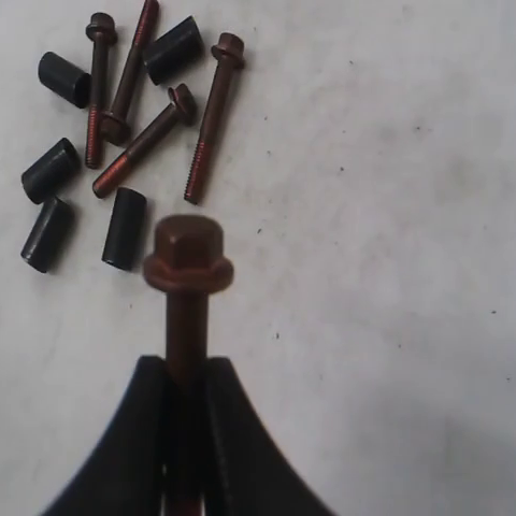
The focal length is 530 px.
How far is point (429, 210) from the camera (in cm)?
23.4
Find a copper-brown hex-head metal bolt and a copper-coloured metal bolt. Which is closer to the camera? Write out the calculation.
Copper-brown hex-head metal bolt: at (228, 51), depth ≈ 27.2 cm
Copper-coloured metal bolt: at (188, 268), depth ≈ 9.8 cm
Compare the depths: 9.8 < 27.2
Closer to the camera: copper-coloured metal bolt
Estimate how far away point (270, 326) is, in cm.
25.0
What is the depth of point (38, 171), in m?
0.302
